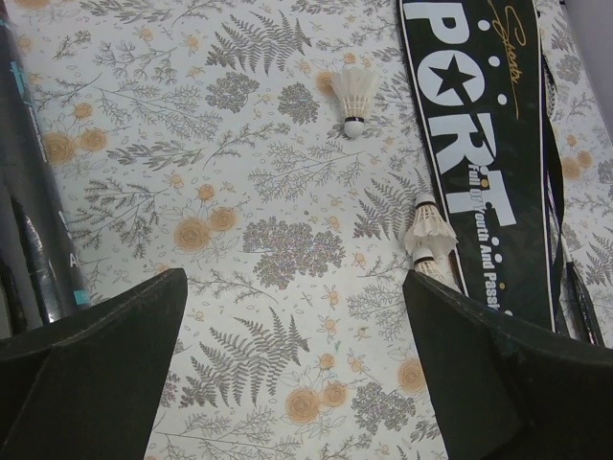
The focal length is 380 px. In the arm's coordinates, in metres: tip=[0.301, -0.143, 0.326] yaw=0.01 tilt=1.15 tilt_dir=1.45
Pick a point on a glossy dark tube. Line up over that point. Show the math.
Glossy dark tube: at (41, 278)
Where the gripper would land: (225, 312)
Gap right in the image ≈ -0.175 m
Gap up in the image ≈ 0.025 m
Image right, in the arm's axes = (cos(yaw), sin(yaw)) = (cos(0.01), sin(0.01)) = (1.000, 0.010)
Image up, in the arm's axes = (-sin(yaw), cos(yaw)) = (-0.010, 1.000)
Move = gap right × image right + gap up × image up = -0.175 × (1.000, 0.010) + 0.025 × (-0.010, 1.000) = (-0.175, 0.023) m
New position = tip + move = (0.301, -0.143) + (-0.175, 0.023) = (0.126, -0.120) m
Distance to move = √((-0.175)² + 0.023²) = 0.177 m
Already lined up (within 0.02 m)? 0.177 ≥ 0.02, so no
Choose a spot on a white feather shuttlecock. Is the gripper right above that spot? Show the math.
White feather shuttlecock: at (431, 232)
Where the gripper would land: (225, 312)
Gap right in the image ≈ 0.238 m
Gap up in the image ≈ 0.097 m
Image right, in the arm's axes = (cos(yaw), sin(yaw)) = (cos(0.01), sin(0.01)) = (1.000, 0.010)
Image up, in the arm's axes = (-sin(yaw), cos(yaw)) = (-0.010, 1.000)
Move = gap right × image right + gap up × image up = 0.238 × (1.000, 0.010) + 0.097 × (-0.010, 1.000) = (0.237, 0.099) m
New position = tip + move = (0.301, -0.143) + (0.237, 0.099) = (0.538, -0.044) m
Distance to move = √(0.237² + 0.099²) = 0.257 m
Lined up (within 0.02 m)? 0.257 ≥ 0.02, so no
